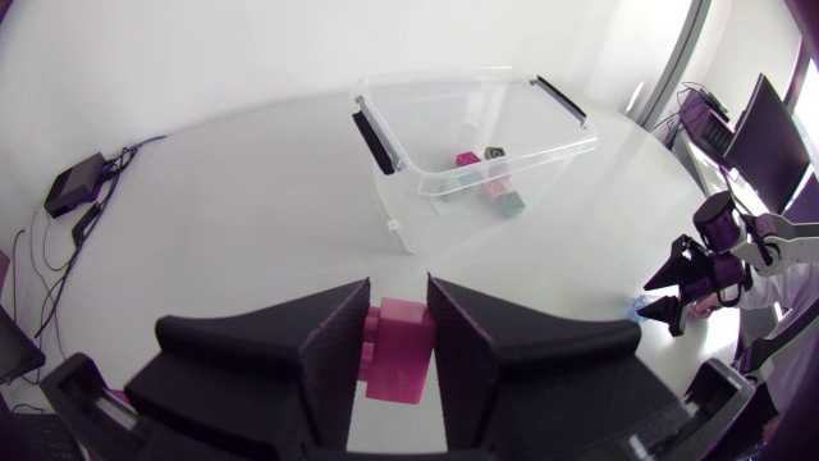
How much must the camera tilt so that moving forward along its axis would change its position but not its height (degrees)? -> about 56°
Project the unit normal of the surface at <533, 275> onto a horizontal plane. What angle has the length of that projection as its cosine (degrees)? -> about 90°
